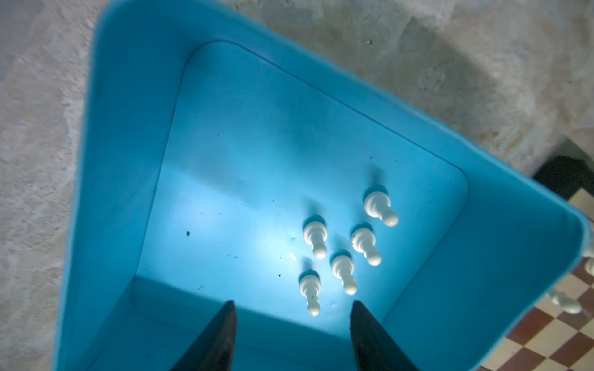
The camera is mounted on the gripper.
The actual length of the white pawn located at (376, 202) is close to 2.2 centimeters.
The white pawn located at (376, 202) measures 1.4 centimeters across.
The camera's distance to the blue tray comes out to 11.7 centimeters.
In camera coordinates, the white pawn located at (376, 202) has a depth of 12.6 centimeters.
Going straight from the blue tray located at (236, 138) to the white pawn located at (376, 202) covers 8.9 centimeters.
